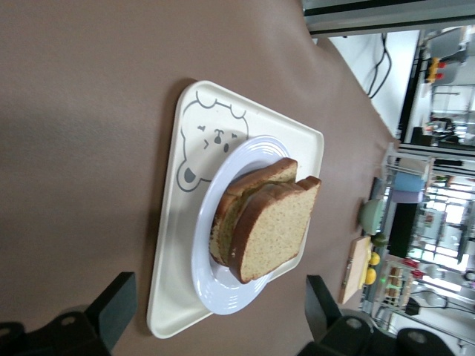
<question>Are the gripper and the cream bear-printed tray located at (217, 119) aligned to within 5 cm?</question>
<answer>no</answer>
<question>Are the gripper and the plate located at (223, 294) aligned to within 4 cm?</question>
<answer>no</answer>
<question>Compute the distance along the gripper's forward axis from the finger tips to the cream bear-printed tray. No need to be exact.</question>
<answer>16 cm</answer>
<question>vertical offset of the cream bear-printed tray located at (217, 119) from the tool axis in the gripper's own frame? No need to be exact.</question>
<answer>up: 12 cm</answer>
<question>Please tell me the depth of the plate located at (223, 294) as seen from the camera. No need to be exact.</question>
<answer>34 cm</answer>
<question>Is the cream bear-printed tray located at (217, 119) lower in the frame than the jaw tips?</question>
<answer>no</answer>
